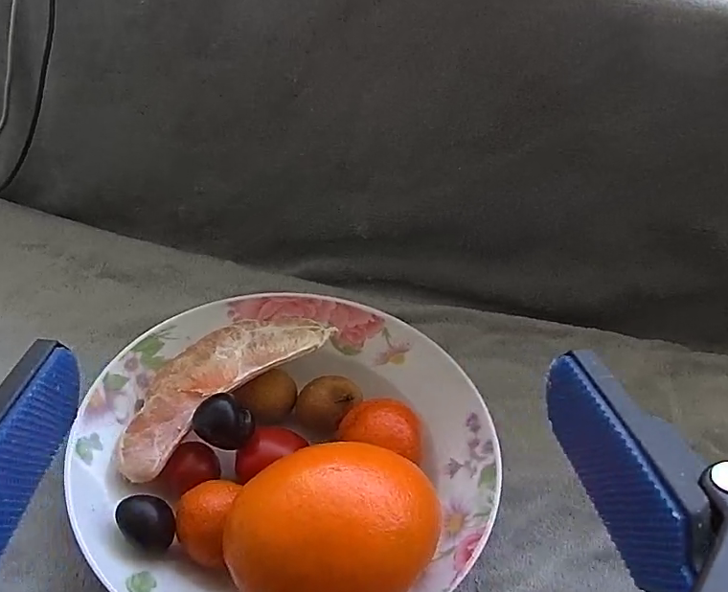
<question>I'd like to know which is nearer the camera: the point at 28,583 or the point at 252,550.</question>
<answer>The point at 252,550</answer>
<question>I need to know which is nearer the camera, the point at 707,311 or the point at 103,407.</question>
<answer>The point at 103,407</answer>
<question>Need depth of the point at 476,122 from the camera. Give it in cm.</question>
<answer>28.4 centimeters</answer>
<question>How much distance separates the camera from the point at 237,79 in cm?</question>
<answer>29.5 centimeters</answer>
